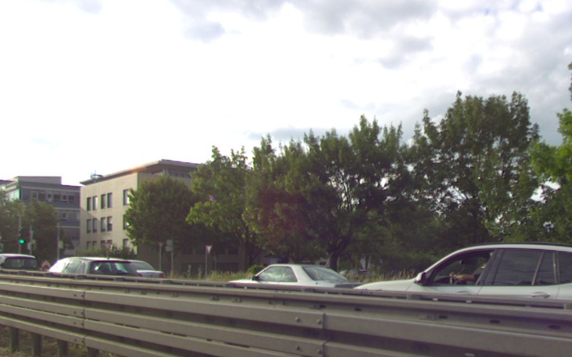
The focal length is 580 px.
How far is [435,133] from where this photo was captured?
33.1 meters

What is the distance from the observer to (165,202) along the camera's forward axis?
74.0 m

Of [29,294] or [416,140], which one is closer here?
[29,294]

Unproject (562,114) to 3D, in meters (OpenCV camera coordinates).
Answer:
(12.19, -2.80, 24.97)

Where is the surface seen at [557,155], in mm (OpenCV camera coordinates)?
(10556, -904, 21959)

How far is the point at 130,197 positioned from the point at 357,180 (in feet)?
157

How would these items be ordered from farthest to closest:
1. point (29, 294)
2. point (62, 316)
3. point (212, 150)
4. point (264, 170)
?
point (212, 150), point (264, 170), point (29, 294), point (62, 316)

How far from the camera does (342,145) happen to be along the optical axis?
116 feet

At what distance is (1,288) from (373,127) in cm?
2908

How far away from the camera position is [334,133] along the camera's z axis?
116 ft

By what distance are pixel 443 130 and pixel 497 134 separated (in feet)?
10.7

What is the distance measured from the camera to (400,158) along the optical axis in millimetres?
38235

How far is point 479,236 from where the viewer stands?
115 feet

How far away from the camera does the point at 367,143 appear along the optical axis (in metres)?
37.0

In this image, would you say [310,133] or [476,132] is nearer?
[476,132]

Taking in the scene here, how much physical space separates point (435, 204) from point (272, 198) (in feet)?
31.5

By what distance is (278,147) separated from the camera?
127 ft

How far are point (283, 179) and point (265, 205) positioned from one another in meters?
2.44

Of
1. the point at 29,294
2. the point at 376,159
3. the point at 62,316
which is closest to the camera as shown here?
the point at 62,316

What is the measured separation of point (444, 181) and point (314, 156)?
26.7 ft

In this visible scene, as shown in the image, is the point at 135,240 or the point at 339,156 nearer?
the point at 339,156

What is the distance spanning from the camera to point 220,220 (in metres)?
48.3

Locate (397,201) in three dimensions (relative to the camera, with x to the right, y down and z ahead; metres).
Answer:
(6.51, 1.27, 33.46)
